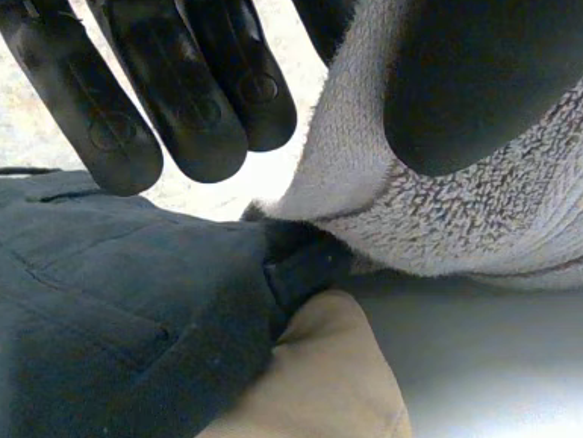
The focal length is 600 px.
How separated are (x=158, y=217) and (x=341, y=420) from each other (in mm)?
119

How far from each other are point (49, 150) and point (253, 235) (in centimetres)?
41.7

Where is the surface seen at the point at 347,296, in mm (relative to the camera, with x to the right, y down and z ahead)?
(19, 26, 205)

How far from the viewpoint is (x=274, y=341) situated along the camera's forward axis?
0.595ft

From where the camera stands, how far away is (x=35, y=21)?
0.112 m

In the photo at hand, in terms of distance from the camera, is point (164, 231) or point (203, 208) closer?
point (164, 231)

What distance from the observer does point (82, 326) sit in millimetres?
160

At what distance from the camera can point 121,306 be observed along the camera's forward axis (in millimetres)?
169

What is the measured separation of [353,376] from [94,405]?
0.250 ft

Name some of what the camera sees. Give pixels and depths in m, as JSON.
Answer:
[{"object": "beige cloth", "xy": [323, 425], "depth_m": 0.164}, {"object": "dark garment", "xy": [18, 352], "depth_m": 0.149}]

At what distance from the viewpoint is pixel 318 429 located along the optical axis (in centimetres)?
16.2

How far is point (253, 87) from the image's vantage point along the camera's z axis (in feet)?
0.428

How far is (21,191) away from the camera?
0.948ft

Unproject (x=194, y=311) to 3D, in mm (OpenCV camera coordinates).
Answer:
(-27, 26, 166)

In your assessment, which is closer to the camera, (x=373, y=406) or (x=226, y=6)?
(x=226, y=6)

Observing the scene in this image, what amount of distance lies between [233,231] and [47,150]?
40.8cm

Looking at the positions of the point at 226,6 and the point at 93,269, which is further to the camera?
the point at 93,269

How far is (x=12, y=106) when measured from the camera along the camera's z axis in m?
0.539
